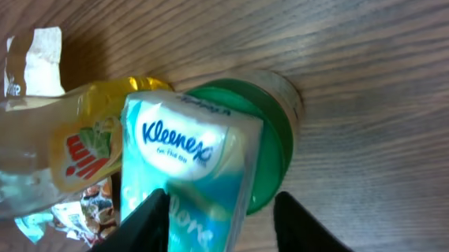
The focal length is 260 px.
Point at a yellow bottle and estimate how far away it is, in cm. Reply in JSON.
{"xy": [51, 138], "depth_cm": 12.2}
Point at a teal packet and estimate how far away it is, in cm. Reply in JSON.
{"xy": [192, 138], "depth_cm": 9.1}
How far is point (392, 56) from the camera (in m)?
0.16
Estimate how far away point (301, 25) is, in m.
0.17
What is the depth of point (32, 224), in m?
0.28
